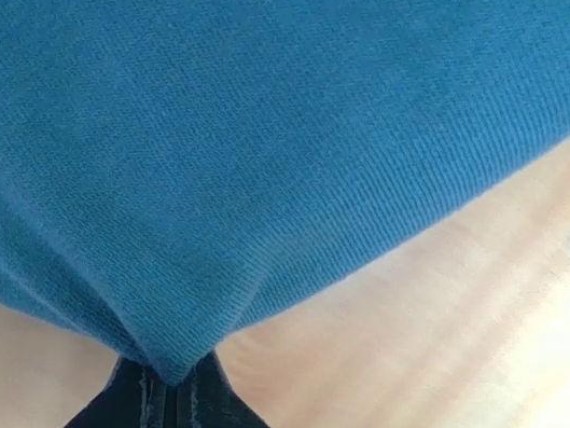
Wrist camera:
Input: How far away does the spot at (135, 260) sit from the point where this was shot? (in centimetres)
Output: about 12.9 centimeters
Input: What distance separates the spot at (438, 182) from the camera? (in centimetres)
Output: about 14.2 centimeters
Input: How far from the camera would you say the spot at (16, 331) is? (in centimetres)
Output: about 14.4 centimeters
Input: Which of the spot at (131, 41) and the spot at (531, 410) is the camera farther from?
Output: the spot at (531, 410)
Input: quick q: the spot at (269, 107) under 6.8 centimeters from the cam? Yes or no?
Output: no
